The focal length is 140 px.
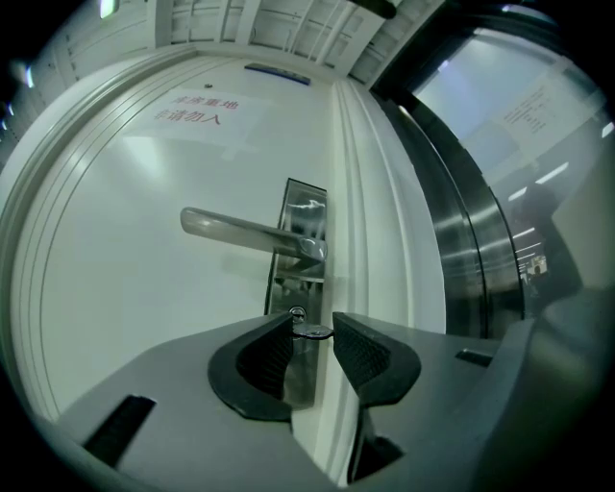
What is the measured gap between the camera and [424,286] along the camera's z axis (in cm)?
22.0

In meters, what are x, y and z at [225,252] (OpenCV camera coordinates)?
(-0.094, 0.008, 0.150)

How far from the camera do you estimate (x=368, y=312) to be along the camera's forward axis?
150 mm

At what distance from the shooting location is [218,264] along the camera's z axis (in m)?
0.144

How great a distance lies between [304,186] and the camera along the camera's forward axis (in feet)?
0.716

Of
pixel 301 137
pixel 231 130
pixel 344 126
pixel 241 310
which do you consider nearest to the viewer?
pixel 241 310

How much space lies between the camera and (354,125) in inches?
11.94

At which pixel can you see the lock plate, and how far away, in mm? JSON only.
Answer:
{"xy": [308, 196], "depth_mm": 214}

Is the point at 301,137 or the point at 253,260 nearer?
the point at 253,260

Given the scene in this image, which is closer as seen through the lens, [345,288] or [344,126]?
[345,288]

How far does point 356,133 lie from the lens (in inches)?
11.34

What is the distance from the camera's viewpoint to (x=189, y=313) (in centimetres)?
11.6

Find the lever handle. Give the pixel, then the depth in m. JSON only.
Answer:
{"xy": [240, 231], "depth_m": 0.109}

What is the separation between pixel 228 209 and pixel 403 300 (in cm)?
24.9

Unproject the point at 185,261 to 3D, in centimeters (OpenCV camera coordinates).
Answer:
(-13.5, 1.9, 13.1)

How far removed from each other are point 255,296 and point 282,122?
0.351 m

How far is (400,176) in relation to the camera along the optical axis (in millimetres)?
321

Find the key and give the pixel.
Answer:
[312,332]

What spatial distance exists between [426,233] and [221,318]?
0.407 meters

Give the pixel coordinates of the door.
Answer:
(126, 288)

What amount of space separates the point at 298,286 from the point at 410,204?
31.6 centimetres
